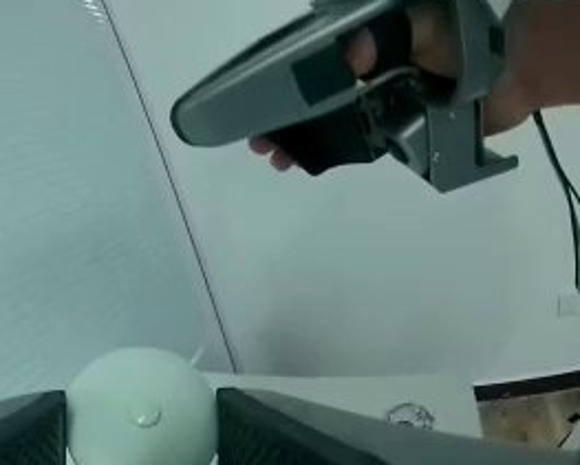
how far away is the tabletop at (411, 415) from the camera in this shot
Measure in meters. Approximately 0.453 meters
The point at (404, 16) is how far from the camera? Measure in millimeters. Approximately 127 millimeters
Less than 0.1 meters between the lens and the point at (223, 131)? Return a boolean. False
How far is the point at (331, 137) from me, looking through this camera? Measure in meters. Approximately 0.174 meters
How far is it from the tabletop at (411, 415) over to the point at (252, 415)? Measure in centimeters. Approximately 46.3 centimeters
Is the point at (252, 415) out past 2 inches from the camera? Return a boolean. True
